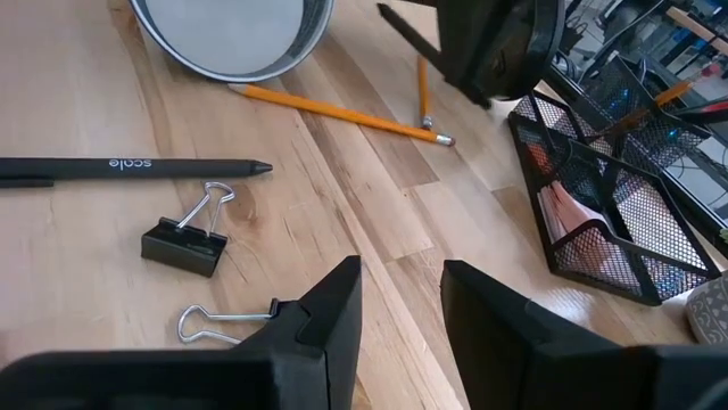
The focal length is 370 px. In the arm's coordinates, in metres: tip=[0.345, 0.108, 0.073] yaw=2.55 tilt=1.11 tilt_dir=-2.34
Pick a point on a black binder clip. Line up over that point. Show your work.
Black binder clip: at (178, 245)
Spot straight below the gripper: (329, 361)
Offset right in the picture ≈ -0.077 m
Offset up in the picture ≈ 0.036 m
Picture right, in the arm's axes = (cos(yaw), sin(yaw)) = (cos(2.55), sin(2.55)) = (-0.830, 0.558)
Picture up, in the arm's axes = (-sin(yaw), cos(yaw)) = (-0.558, -0.830)
Move = offset right × picture right + offset up × picture up = -0.077 × (-0.830, 0.558) + 0.036 × (-0.558, -0.830) = (0.044, -0.073) m
New position = tip + move = (0.345, 0.108) + (0.044, -0.073) = (0.389, 0.035) m
Distance to move = √(0.044² + (-0.073)²) = 0.085 m
Already lined up (within 0.02 m)? 0.085 ≥ 0.02, so no
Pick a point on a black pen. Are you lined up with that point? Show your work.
Black pen: at (26, 172)
Spot straight below the gripper: (329, 361)
Offset right in the picture ≈ -0.149 m
Offset up in the picture ≈ 0.060 m
Picture right, in the arm's axes = (cos(yaw), sin(yaw)) = (cos(2.55), sin(2.55)) = (-0.830, 0.558)
Picture up, in the arm's axes = (-sin(yaw), cos(yaw)) = (-0.558, -0.830)
Move = offset right × picture right + offset up × picture up = -0.149 × (-0.830, 0.558) + 0.060 × (-0.558, -0.830) = (0.090, -0.133) m
New position = tip + move = (0.345, 0.108) + (0.090, -0.133) = (0.435, -0.025) m
Distance to move = √(0.090² + (-0.133)²) = 0.161 m
Lined up (within 0.02 m)? 0.161 ≥ 0.02, so no
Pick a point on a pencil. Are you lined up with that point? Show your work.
Pencil: at (276, 97)
Spot straight below the gripper: (329, 361)
Offset right in the picture ≈ -0.055 m
Offset up in the picture ≈ 0.174 m
Picture right, in the arm's axes = (cos(yaw), sin(yaw)) = (cos(2.55), sin(2.55)) = (-0.830, 0.558)
Picture up, in the arm's axes = (-sin(yaw), cos(yaw)) = (-0.558, -0.830)
Move = offset right × picture right + offset up × picture up = -0.055 × (-0.830, 0.558) + 0.174 × (-0.558, -0.830) = (-0.051, -0.175) m
New position = tip + move = (0.345, 0.108) + (-0.051, -0.175) = (0.294, -0.067) m
Distance to move = √((-0.051)² + (-0.175)²) = 0.182 m
Lined up (within 0.02 m)? 0.182 ≥ 0.02, so no
